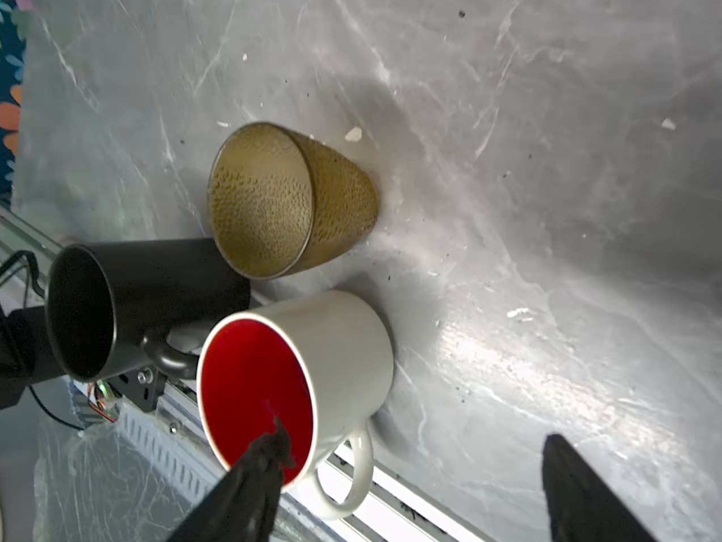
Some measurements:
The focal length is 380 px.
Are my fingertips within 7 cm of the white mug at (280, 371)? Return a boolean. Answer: false
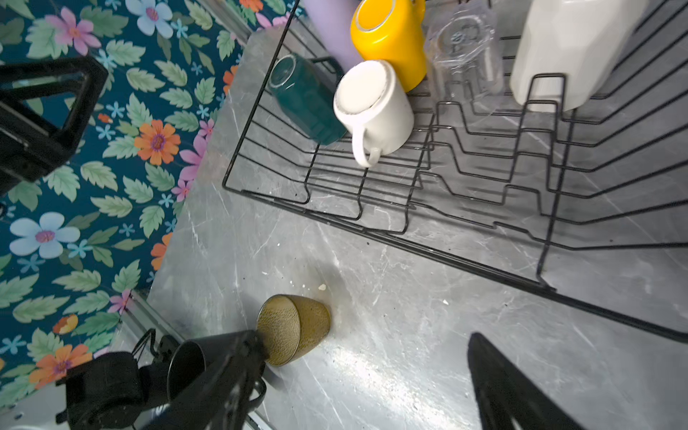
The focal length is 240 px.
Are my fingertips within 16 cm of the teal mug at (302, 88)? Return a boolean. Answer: false
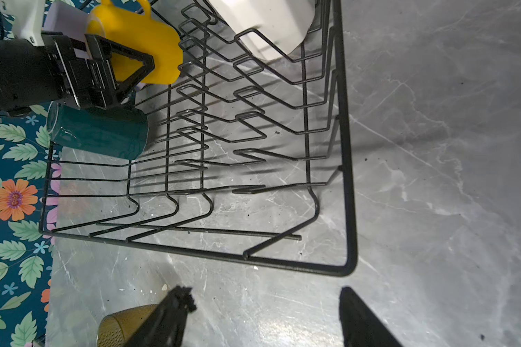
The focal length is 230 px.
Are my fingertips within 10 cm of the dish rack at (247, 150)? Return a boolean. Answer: false
